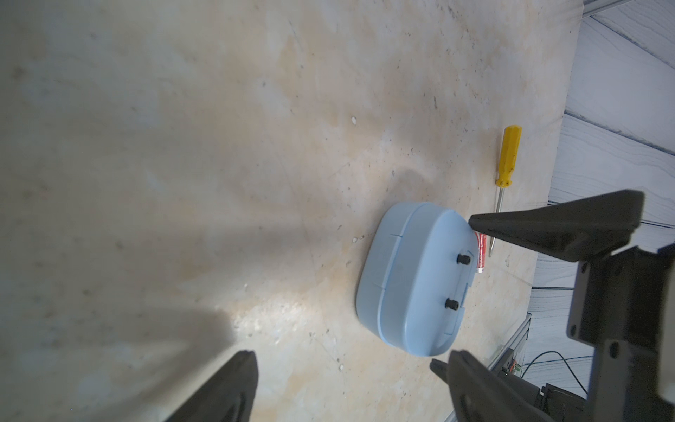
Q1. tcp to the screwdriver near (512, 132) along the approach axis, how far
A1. 230 millimetres

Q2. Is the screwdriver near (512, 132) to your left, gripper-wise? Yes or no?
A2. no

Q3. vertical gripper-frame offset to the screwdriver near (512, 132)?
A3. up 51 millimetres

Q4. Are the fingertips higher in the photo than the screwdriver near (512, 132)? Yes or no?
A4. no

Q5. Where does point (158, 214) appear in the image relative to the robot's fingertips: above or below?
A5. above

